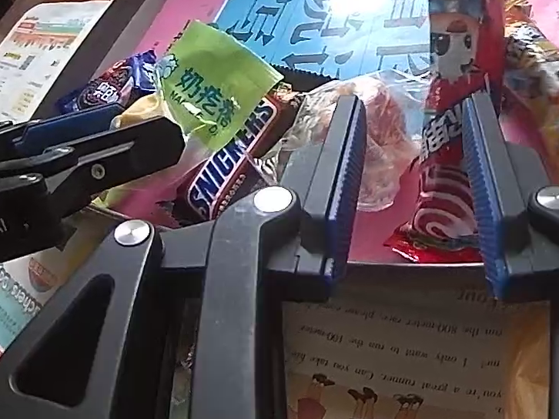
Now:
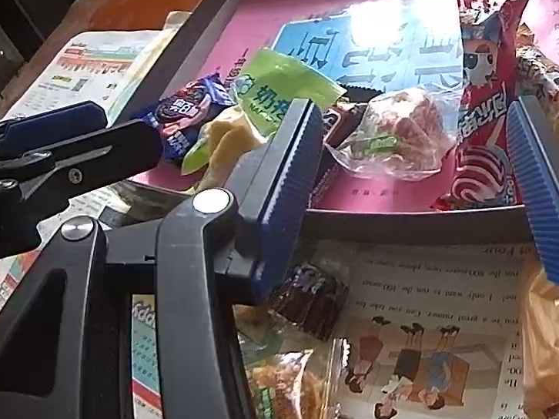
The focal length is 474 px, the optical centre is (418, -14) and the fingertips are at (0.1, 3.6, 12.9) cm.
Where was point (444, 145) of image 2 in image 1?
[404, 157]
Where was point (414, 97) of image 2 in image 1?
[365, 90]
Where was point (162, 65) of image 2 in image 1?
[93, 41]
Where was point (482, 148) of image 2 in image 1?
[455, 168]
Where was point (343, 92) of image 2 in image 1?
[280, 78]
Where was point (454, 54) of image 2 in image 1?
[426, 29]
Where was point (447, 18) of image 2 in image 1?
out of view
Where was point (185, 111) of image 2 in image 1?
[107, 97]
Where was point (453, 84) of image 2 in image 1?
[423, 69]
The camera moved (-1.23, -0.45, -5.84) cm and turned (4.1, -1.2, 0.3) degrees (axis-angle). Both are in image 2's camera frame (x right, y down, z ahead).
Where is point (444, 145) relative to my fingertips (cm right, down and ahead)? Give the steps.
Match in image 1: (404, 157)
Lens distortion: small
With the camera's turn undone = (404, 157) rotated by (-4.1, 1.2, -0.3) degrees = (415, 196)
Disparity in y = 196 - 145 = 51 px
Pixels from centre = 196 - (-14) = 210 px
Depth = (focal length · move down - pixels from centre · move ahead) / disparity = (474 · (-0.45) - 210 · (-5.84)) / 51 = (-213.3 - (-1226.4)) / 51 = 1013.1 / 51 = 19.9 cm
Right of the camera ≈ 1.1 cm
Down from the camera ≈ 7.0 cm
Offset = (right, down, depth) - fingertips = (1.1, 7.0, 19.9) - (0.1, 3.6, 12.9) = (1.0, 3.4, 7.0) cm
Between the fingers? no
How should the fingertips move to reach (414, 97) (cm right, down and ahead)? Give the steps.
Match in image 1: (365, 90)
Lens distortion: small
With the camera's turn undone = (365, 90) rotated by (-4.1, 1.2, -0.3) degrees = (375, 126)
Disparity in x = 375 - 414 = -39 px
Pixels from centre = 375 - 418 = -43 px
Depth = (focal length · move right - pixels from centre · move ahead) / disparity = (474 · (-1.23) - (-43) · (-5.84)) / (-39) = (-583.02 - 251.12) / (-39) = -834.14 / (-39) = 21.4 cm
Right of the camera = (x - centre x) · depth / focal length = (414 - 418) · 21.4 / 474 = -0.2 cm
Down from the camera = (y - centre y) · depth / focal length = (97 - (-14)) · 21.4 / 474 = 5.0 cm
Offset = (right, down, depth) - fingertips = (-0.2, 5.0, 21.4) - (0.1, 3.6, 12.9) = (-0.3, 1.4, 8.5) cm
Between the fingers? no
